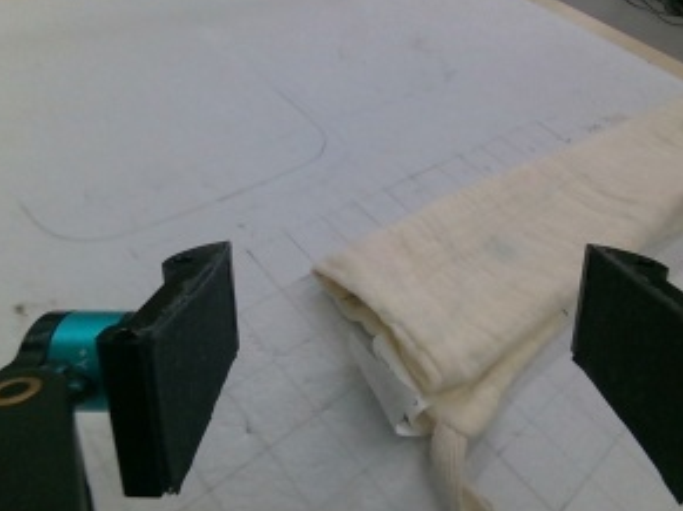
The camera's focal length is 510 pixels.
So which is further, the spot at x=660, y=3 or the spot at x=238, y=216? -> The spot at x=660, y=3.
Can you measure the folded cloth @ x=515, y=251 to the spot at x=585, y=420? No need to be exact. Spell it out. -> Seventy-one millimetres.
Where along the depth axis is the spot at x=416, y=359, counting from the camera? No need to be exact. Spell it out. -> One hundred sixty-three millimetres.
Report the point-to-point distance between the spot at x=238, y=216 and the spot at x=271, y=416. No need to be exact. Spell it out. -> Ninety-three millimetres.
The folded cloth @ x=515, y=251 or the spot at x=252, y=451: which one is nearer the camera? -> The spot at x=252, y=451.
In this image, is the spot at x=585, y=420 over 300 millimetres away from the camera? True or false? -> False.
